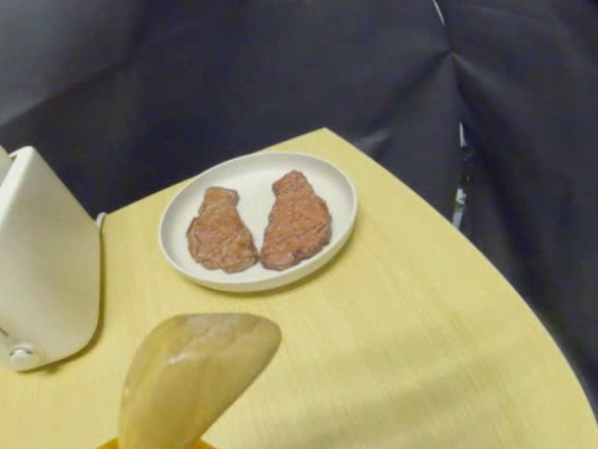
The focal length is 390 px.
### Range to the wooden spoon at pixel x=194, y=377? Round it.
roughly 8 centimeters

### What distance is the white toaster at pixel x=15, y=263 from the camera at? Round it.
roughly 24 centimeters

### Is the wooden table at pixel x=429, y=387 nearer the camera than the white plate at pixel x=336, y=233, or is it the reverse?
the wooden table

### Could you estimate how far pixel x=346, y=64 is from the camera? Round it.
roughly 68 centimeters

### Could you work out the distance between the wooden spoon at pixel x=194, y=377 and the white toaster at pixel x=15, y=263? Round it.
roughly 26 centimeters

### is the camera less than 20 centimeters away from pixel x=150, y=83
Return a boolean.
false

